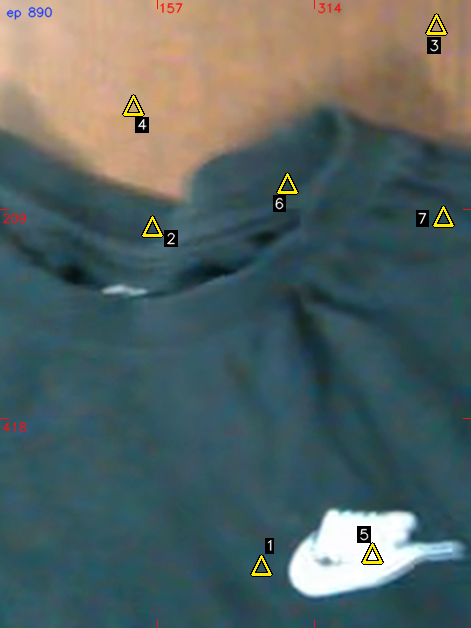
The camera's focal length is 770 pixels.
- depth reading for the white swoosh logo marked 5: 25.3 centimeters
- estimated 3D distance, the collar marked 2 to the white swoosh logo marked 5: 12.8 centimeters
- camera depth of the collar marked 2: 25.3 centimeters
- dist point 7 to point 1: 12.7 centimeters
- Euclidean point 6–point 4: 5.9 centimeters
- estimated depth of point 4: 25.2 centimeters
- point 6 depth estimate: 23.7 centimeters
